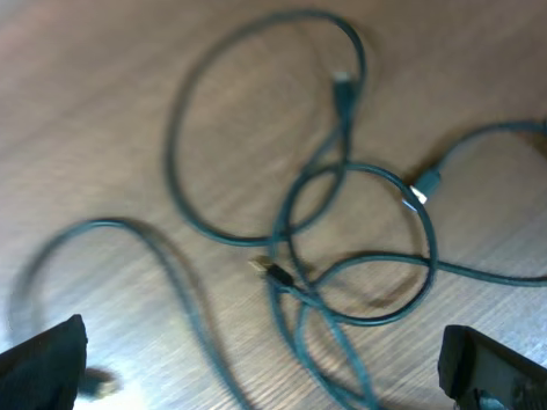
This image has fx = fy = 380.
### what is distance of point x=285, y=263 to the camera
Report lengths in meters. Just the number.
0.268

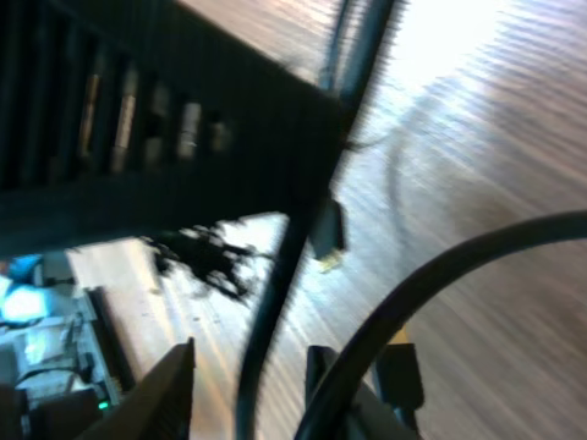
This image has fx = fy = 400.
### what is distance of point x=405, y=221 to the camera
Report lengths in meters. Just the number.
0.185

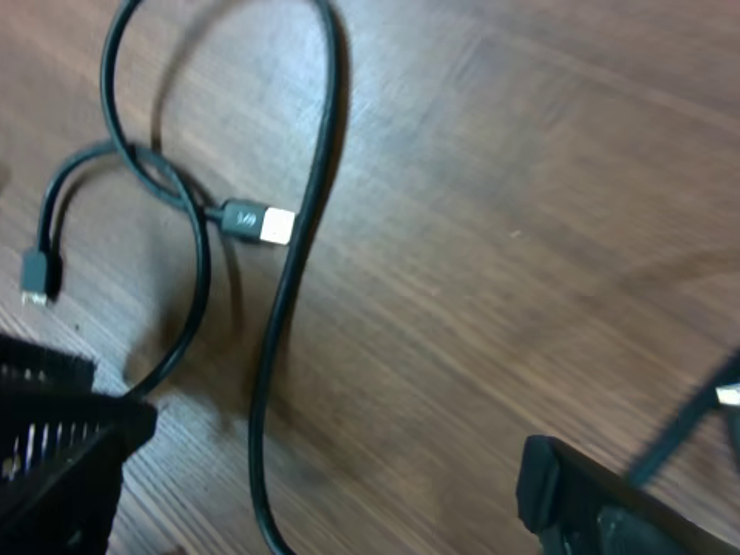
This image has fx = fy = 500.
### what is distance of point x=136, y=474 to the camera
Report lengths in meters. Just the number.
0.221

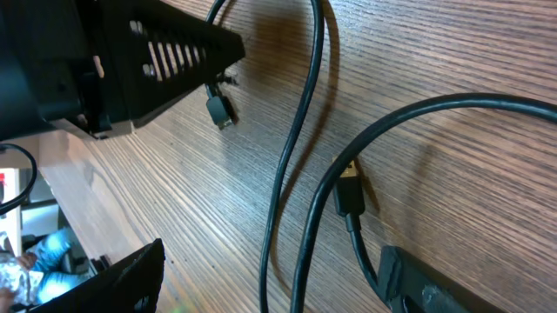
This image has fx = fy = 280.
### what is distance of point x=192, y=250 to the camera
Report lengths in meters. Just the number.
0.272

